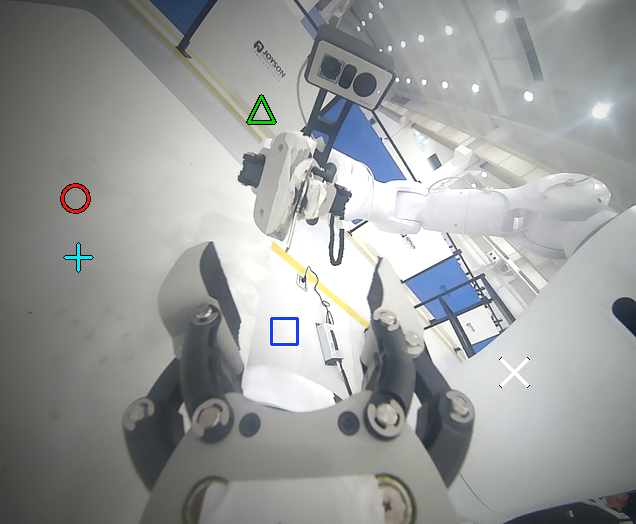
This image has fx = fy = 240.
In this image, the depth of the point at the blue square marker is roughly 55 inches.
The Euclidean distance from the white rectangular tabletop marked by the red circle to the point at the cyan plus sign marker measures 3 inches.
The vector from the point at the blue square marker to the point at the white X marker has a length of 48 inches.
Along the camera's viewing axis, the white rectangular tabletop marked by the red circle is 10 inches out.
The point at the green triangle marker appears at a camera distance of 100 inches.
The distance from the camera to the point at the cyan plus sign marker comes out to 9 inches.
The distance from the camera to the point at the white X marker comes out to 12 inches.
